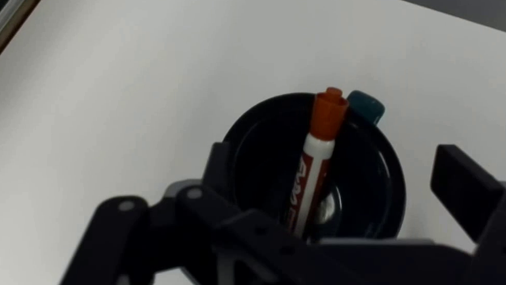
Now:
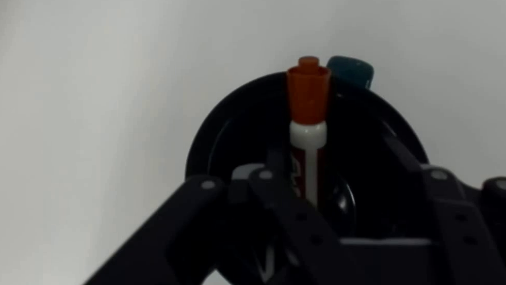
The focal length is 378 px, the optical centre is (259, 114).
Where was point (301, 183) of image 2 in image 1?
[303, 182]
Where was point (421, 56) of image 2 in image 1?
[430, 103]
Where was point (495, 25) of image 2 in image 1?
[501, 92]
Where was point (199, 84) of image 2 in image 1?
[237, 82]
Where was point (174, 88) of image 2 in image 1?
[216, 80]
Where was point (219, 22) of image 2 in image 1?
[266, 33]
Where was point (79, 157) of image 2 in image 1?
[128, 118]
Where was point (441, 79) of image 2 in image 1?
[442, 127]
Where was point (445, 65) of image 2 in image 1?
[449, 116]
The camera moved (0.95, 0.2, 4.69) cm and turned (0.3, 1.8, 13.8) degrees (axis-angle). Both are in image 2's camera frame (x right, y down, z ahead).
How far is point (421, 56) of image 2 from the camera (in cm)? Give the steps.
In image 1: (430, 103)
Lens distortion: small
Corrected for the turn = (430, 103) rotated by (-0.3, -1.8, -13.8) degrees = (409, 67)
Parallax in x = 409 - 421 = -12 px
Pixels from centre = 409 - 259 = 150 px
Depth = (focal length * move right - pixels from centre * move ahead) / parallax = (378 * 0.95 - 150 * 4.69) / (-12) = (359.1 - 703.5) / (-12) = -344.4 / (-12) = 28.7 cm
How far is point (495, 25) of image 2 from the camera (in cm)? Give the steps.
In image 1: (501, 92)
Lens distortion: small
Corrected for the turn = (501, 92) rotated by (-0.3, -1.8, -13.8) degrees = (473, 40)
Parallax in x = 473 - 495 = -22 px
Pixels from centre = 473 - 259 = 214 px
Depth = (focal length * move right - pixels from centre * move ahead) / parallax = (378 * 0.95 - 214 * 4.69) / (-22) = (359.1 - 1003.66) / (-22) = -644.56 / (-22) = 29.3 cm
